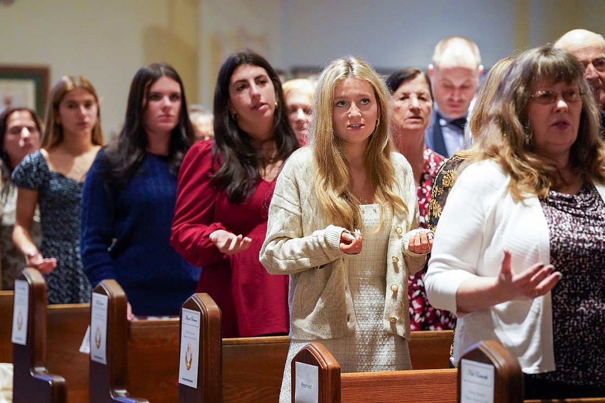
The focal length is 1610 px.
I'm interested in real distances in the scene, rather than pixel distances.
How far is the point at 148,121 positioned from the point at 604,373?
133 inches

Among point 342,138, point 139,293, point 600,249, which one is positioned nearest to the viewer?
point 600,249

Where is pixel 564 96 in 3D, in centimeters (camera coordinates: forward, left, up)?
(323, -53, 21)

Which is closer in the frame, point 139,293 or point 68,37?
point 139,293

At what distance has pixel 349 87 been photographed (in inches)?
159

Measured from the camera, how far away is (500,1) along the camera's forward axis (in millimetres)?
12461

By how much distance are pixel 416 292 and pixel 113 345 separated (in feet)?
3.45

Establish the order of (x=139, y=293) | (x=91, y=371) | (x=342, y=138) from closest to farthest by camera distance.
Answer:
(x=342, y=138) < (x=91, y=371) < (x=139, y=293)

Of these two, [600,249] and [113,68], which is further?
[113,68]

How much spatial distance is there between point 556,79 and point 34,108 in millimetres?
10547

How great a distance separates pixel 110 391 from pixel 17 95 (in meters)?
8.99

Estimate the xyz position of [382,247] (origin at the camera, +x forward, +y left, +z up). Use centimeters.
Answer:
(393, -20, -11)

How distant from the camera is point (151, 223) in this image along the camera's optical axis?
5926mm

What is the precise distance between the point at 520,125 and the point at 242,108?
1986 millimetres

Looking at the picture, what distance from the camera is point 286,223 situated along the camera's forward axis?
3.88 meters

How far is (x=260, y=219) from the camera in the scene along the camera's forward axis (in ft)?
15.7

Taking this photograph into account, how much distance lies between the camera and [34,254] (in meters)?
6.48

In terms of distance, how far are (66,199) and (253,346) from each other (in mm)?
2687

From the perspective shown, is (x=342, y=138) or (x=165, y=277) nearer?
(x=342, y=138)

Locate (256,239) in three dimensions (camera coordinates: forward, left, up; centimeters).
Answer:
(471, 13, -11)

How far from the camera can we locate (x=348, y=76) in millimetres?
4051

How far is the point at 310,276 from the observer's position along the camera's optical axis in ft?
12.6

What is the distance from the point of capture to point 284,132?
516cm
